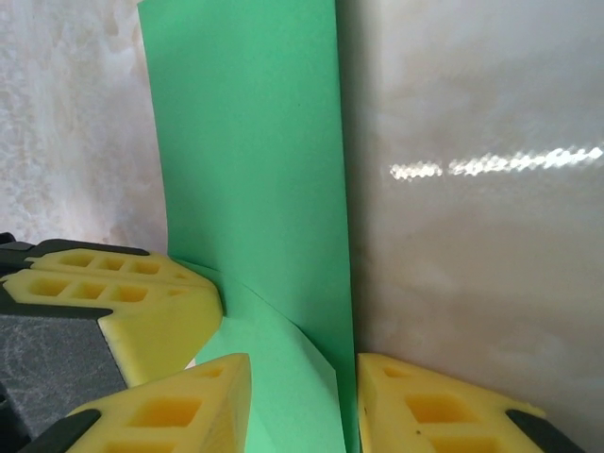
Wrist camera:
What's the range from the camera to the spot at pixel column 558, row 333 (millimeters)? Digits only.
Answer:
64
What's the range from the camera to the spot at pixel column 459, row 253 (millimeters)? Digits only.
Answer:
73
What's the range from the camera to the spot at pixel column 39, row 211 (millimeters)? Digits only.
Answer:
315
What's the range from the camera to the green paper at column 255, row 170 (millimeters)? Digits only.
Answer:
105
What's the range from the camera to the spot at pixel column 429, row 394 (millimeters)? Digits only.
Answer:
70
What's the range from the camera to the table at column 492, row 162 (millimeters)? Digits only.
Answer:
65
